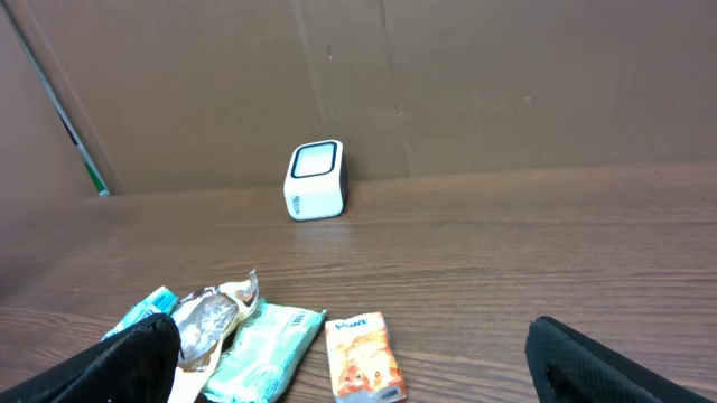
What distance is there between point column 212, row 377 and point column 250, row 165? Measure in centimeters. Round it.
Close to 53 cm.

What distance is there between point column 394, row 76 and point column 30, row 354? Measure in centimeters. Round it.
Close to 59 cm.

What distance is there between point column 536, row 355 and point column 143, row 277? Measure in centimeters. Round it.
Close to 55 cm.

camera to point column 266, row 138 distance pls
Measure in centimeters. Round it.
About 71 cm.

